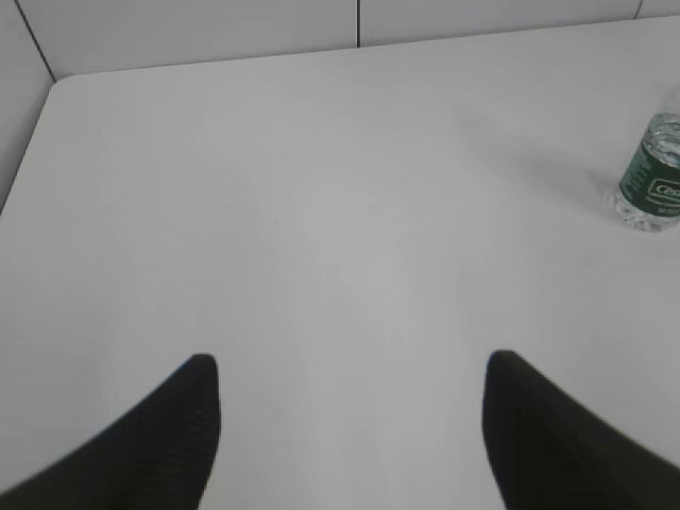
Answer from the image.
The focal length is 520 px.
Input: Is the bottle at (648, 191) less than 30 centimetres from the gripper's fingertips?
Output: no
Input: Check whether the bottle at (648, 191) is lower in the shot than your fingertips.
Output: no
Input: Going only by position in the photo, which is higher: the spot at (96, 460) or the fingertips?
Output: the fingertips
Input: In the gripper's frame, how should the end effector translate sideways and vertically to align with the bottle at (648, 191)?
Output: 25.3 centimetres to the right; 4.7 centimetres down
